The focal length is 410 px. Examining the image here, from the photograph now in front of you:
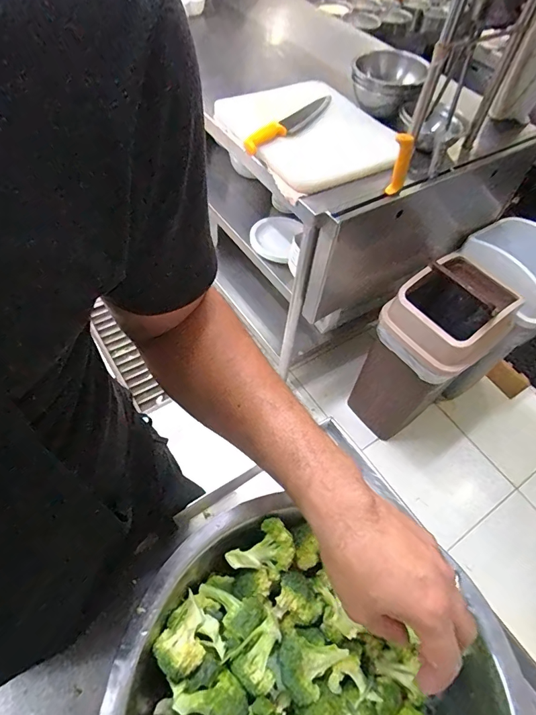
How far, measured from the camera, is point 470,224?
4.396 feet

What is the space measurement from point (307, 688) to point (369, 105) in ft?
3.915

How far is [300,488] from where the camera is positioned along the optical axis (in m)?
0.308

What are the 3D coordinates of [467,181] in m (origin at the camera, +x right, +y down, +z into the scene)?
(0.621, -0.550, 1.281)

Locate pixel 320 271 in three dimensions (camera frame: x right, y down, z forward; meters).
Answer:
(0.124, -0.201, 0.964)

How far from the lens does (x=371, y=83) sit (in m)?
1.021

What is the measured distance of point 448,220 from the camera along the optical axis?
4.355ft

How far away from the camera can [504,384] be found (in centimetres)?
170.9

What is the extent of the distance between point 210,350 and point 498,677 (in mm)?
384

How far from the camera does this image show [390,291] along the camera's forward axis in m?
1.259

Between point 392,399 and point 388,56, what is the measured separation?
100.4 cm

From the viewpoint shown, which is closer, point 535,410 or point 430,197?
point 430,197

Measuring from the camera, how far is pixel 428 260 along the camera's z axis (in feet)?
3.385

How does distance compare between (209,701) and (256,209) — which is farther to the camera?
(256,209)

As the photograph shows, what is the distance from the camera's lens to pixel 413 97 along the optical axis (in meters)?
0.973

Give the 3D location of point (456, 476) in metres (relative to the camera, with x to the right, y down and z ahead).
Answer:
(0.694, 0.439, 1.514)

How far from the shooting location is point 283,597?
399mm

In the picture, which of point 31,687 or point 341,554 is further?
point 31,687

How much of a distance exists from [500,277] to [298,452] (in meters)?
1.106

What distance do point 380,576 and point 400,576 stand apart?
1.4cm

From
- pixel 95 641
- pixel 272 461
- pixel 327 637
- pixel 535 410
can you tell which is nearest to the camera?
pixel 272 461

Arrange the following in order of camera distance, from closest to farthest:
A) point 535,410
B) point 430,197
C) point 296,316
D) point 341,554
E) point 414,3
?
1. point 341,554
2. point 296,316
3. point 430,197
4. point 535,410
5. point 414,3

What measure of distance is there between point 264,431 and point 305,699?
243 millimetres
